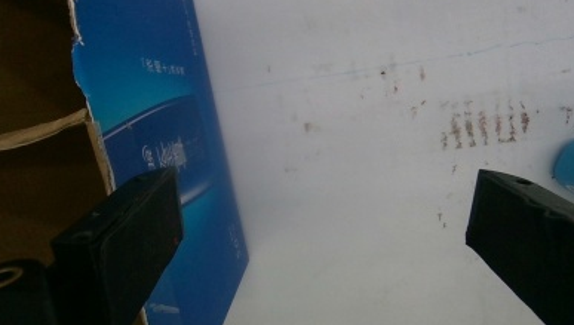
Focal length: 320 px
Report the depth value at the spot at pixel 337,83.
about 26.7 centimeters

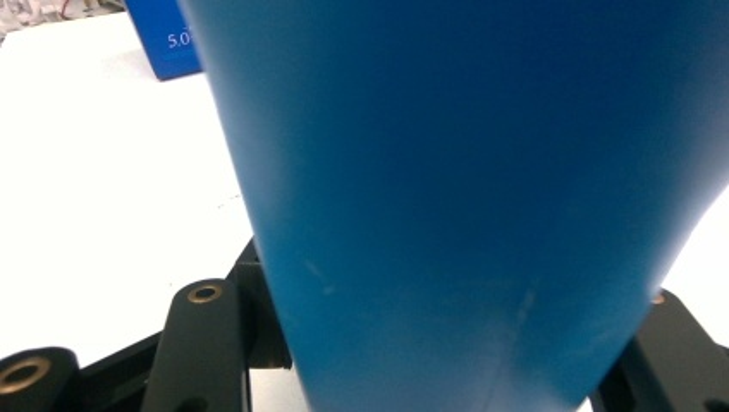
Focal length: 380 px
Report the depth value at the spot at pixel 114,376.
about 7.2 centimeters

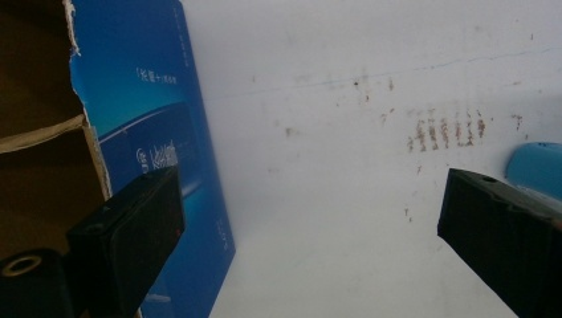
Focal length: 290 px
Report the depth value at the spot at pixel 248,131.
about 27.8 centimeters

